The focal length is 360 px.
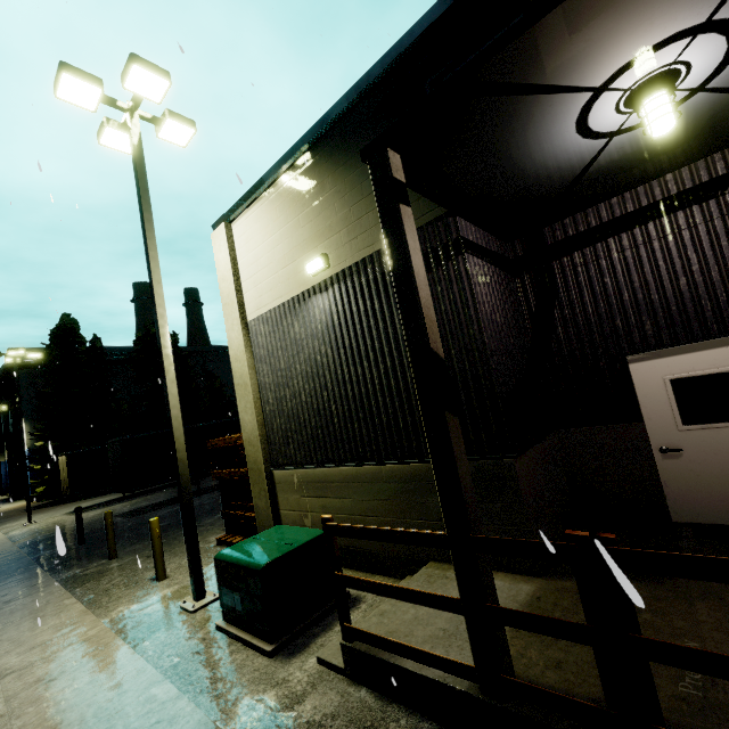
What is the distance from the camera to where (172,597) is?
7098 mm

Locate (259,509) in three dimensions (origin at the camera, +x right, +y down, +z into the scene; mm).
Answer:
(-2416, 3331, 8359)

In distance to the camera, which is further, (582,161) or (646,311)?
(646,311)

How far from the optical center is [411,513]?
5.82m

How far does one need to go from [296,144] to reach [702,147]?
6220 mm

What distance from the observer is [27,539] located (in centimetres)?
1634

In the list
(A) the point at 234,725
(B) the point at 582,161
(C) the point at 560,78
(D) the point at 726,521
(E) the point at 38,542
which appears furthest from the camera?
(E) the point at 38,542

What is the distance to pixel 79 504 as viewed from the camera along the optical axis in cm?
2559

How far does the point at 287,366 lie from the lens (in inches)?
305

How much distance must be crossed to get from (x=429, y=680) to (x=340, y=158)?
7.33 metres

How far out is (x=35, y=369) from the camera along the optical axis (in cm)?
3931

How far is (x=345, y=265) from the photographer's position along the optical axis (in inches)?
256

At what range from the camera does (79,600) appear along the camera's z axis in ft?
26.3

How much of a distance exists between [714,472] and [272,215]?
871cm

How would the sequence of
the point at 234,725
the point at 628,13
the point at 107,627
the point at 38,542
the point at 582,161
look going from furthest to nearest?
1. the point at 38,542
2. the point at 107,627
3. the point at 582,161
4. the point at 234,725
5. the point at 628,13

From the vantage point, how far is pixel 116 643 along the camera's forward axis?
213 inches

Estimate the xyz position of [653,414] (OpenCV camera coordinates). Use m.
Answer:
(4.30, 0.74, 5.43)

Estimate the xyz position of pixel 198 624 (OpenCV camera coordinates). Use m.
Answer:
(-2.67, 4.19, 5.86)

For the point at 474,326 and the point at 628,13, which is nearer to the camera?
the point at 628,13

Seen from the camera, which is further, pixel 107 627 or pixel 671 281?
pixel 107 627

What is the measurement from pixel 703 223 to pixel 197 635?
9.35 m

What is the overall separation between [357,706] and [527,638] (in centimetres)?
184

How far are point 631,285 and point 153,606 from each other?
9.93 m
